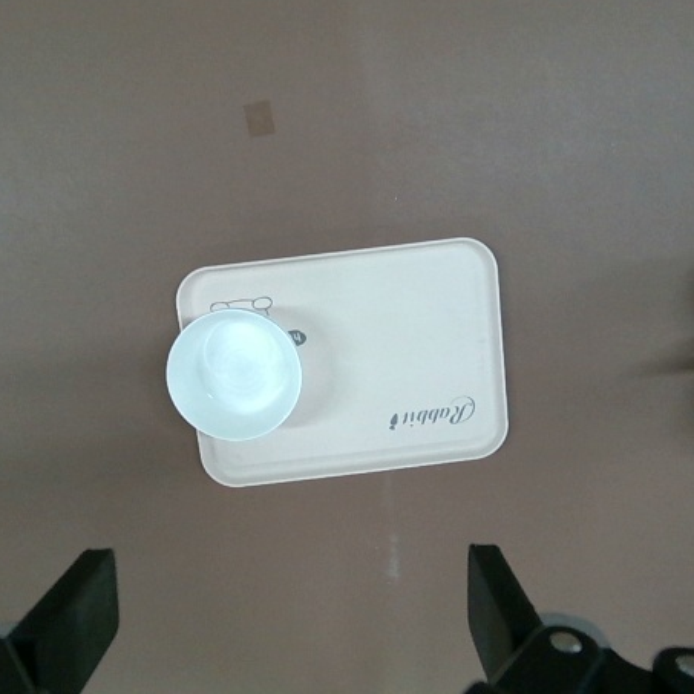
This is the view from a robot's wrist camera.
How far left or right of the fingertips is the white bowl at (233,363)? No need to be exact. 8 cm to the left.
Find the distance between the white bowl at (233,363) and the camera. No need to be exact. Approx. 57 cm.
